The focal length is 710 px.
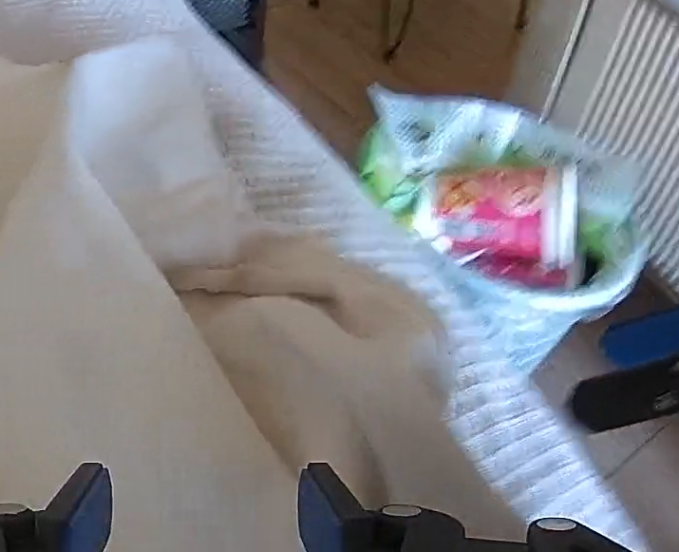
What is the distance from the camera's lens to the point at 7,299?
8.41 inches

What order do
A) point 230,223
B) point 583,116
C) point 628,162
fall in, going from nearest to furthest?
point 230,223 → point 628,162 → point 583,116

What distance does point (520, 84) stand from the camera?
0.77m

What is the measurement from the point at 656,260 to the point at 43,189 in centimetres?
63.0

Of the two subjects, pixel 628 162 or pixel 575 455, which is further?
pixel 628 162

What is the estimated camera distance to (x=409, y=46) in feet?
4.44

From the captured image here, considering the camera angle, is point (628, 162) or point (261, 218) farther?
point (628, 162)

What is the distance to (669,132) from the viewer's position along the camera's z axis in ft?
2.09

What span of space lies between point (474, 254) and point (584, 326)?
1.244ft

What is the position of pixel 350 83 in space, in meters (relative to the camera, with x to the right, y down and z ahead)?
(0.027, -0.327, 1.201)

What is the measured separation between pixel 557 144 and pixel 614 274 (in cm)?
13.0

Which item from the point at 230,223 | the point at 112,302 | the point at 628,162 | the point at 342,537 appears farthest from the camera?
the point at 628,162

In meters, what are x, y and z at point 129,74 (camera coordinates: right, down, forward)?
(-0.094, -0.094, 0.314)

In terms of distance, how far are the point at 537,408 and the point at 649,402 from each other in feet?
0.40

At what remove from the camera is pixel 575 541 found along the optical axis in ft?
0.30

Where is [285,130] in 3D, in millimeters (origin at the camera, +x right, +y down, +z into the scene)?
(-28, -80, 393)

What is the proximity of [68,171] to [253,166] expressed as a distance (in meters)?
0.12

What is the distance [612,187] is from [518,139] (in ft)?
0.32

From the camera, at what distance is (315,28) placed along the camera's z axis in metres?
1.32

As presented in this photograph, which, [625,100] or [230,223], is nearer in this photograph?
[230,223]

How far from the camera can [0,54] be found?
36.8 cm

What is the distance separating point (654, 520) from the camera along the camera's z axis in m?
0.71

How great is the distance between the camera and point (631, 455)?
76.3 cm
